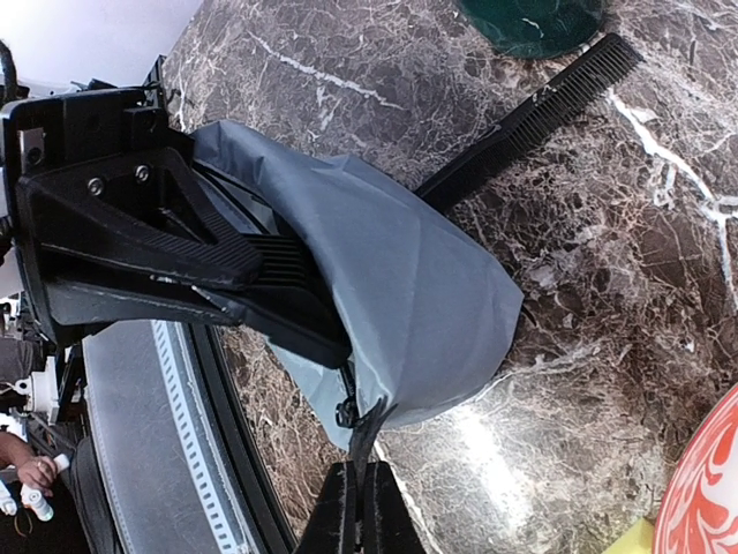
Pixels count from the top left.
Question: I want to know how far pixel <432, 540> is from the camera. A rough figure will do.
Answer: About 19 cm from the camera.

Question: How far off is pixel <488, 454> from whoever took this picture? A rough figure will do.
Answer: It's 18 cm away.

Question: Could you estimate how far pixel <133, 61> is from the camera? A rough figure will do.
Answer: I'd say 60 cm.

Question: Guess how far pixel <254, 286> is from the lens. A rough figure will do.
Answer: The depth is 11 cm.

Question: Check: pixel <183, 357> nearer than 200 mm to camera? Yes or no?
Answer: No.

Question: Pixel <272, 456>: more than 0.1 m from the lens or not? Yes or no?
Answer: Yes.

